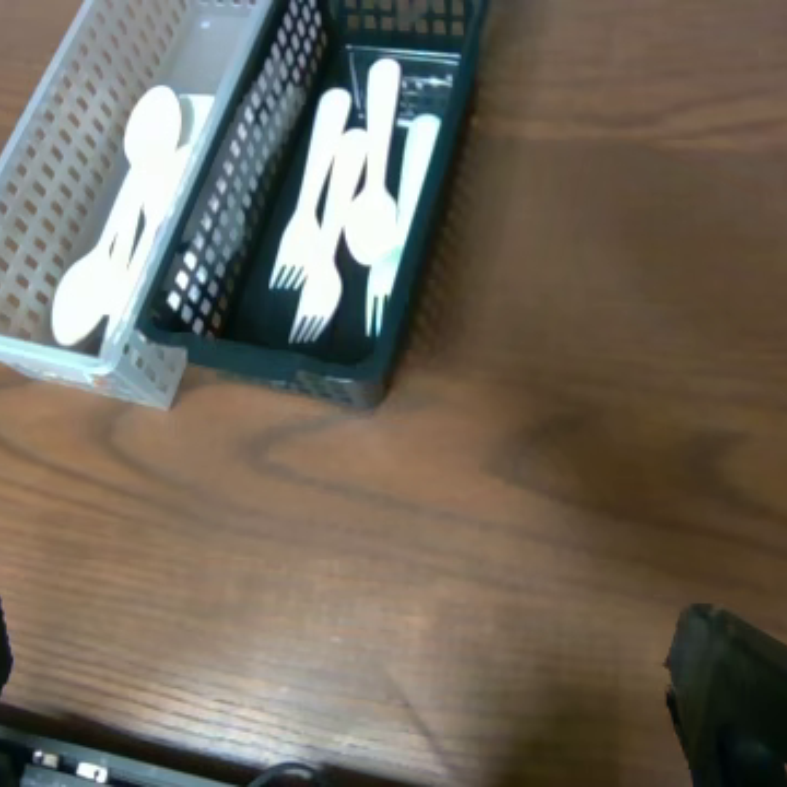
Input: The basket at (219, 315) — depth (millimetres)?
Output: 414mm
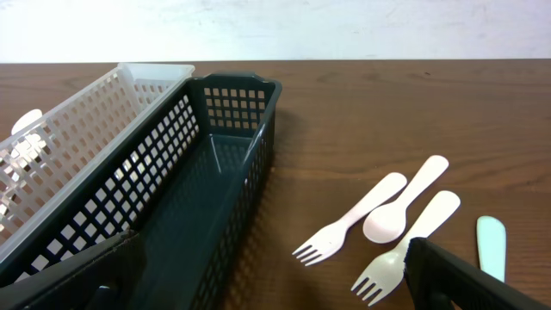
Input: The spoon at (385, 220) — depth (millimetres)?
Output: 273mm
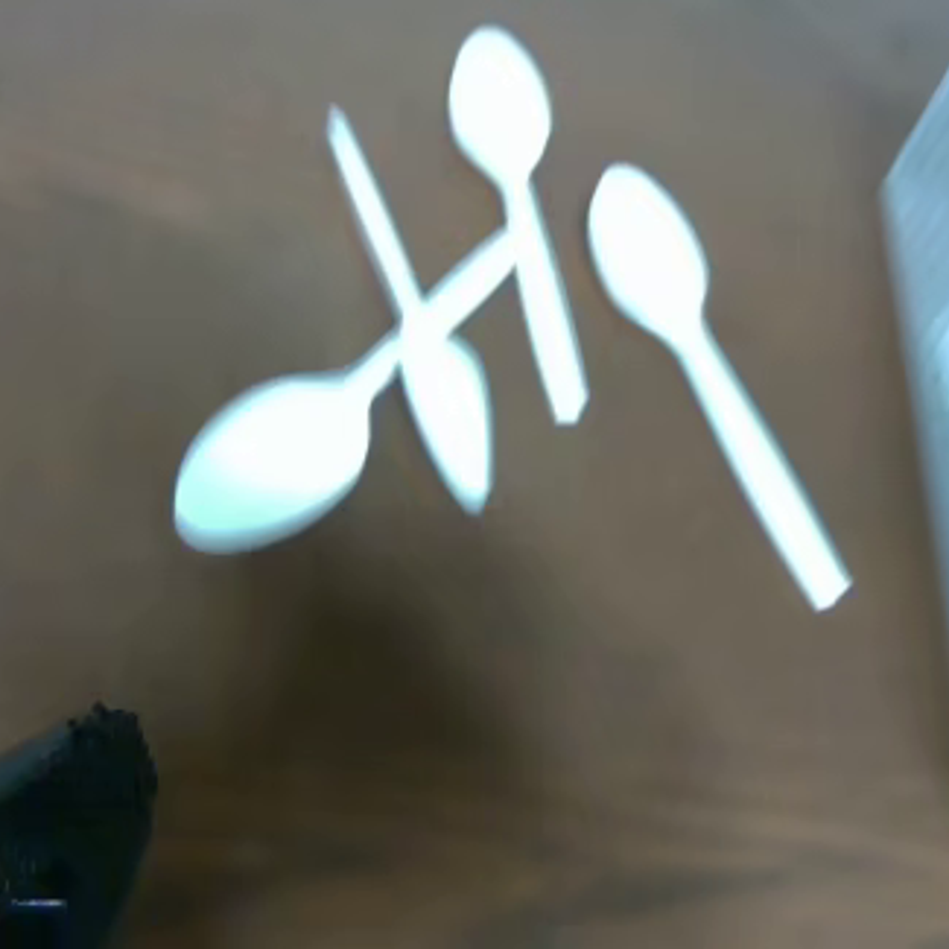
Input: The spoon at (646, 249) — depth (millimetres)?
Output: 351mm
